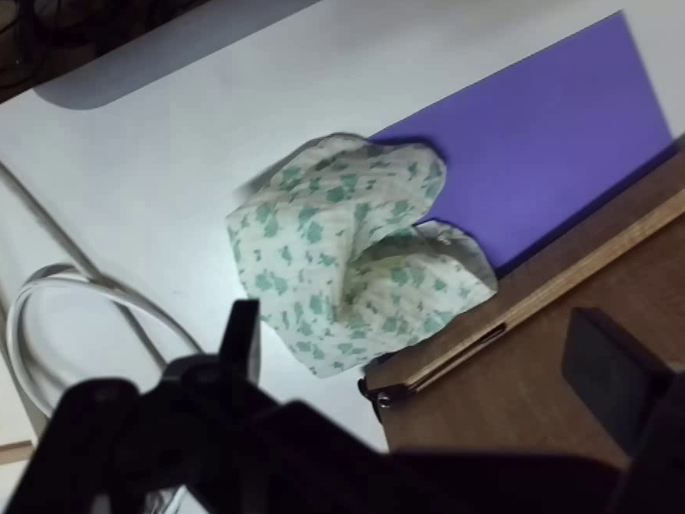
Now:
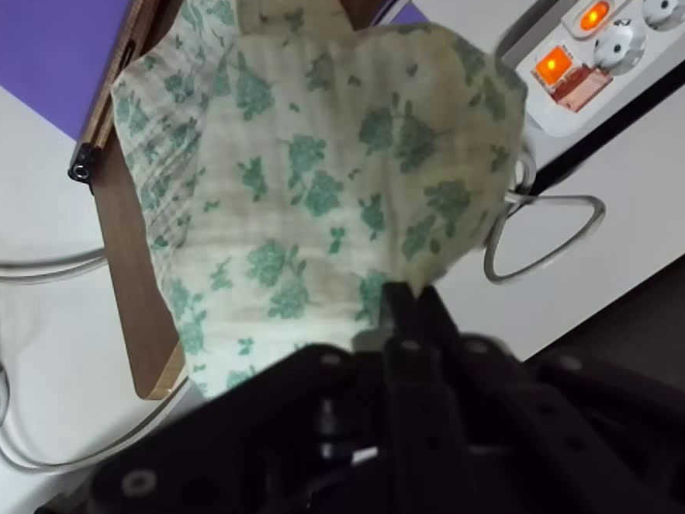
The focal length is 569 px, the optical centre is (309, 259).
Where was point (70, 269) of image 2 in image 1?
hidden
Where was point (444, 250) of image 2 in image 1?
moved
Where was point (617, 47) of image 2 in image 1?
out of view
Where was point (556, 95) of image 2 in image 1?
out of view
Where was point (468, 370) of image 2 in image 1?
on the gripper
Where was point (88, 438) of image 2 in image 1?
out of view
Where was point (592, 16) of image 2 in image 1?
out of view
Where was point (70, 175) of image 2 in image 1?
[363, 391]
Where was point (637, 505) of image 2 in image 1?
on the gripper
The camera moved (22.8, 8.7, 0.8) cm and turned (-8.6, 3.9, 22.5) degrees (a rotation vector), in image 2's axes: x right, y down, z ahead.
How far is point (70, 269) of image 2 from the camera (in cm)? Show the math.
In image 1: hidden, so can't triangulate
Depth by eye ≈ 52.6 cm
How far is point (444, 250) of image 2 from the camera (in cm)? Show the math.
In image 1: it moved, so can't triangulate
Depth by eye ≈ 16.5 cm
